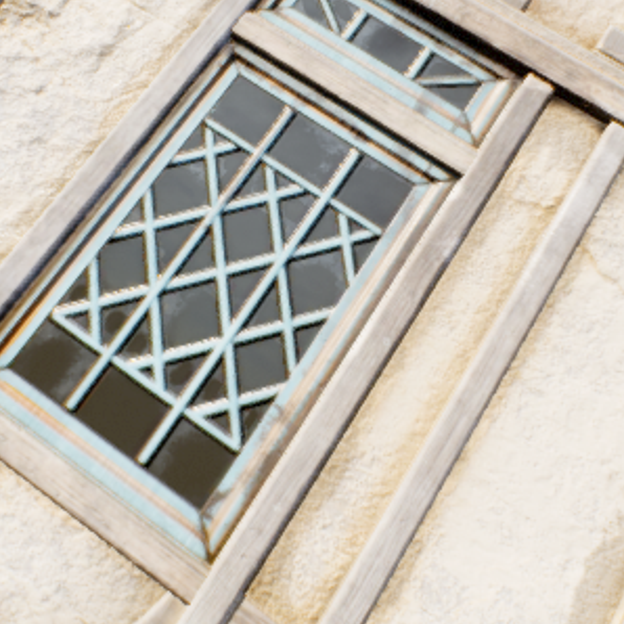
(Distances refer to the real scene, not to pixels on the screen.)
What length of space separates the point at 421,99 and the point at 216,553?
1.50m

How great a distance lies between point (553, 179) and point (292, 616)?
4.91 ft

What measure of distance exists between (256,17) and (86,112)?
64 centimetres

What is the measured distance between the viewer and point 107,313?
2004 mm

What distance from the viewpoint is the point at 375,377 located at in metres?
2.02

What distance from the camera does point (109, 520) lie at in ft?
6.24

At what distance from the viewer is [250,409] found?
78.2 inches

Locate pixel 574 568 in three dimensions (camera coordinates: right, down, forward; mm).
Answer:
(715, 677, 1971)

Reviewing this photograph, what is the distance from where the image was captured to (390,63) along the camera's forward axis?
2162 millimetres

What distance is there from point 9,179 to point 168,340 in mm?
724

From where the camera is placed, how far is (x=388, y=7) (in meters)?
2.19

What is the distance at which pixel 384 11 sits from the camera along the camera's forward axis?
7.18ft

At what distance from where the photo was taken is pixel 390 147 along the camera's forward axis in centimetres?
212

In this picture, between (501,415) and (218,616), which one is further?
(501,415)

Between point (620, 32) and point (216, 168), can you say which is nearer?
point (216, 168)

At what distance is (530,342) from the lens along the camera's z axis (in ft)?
6.74

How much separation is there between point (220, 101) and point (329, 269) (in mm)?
660

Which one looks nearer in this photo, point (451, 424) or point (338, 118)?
point (451, 424)

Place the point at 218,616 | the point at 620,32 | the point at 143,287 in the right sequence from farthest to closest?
1. the point at 620,32
2. the point at 143,287
3. the point at 218,616

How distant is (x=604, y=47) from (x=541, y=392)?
1.25 metres

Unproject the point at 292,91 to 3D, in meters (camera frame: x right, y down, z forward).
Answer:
(-0.07, -0.74, 2.13)

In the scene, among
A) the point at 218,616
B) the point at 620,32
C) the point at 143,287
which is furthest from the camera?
the point at 620,32

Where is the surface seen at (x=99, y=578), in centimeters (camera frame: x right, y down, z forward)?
(-57, 69, 191)
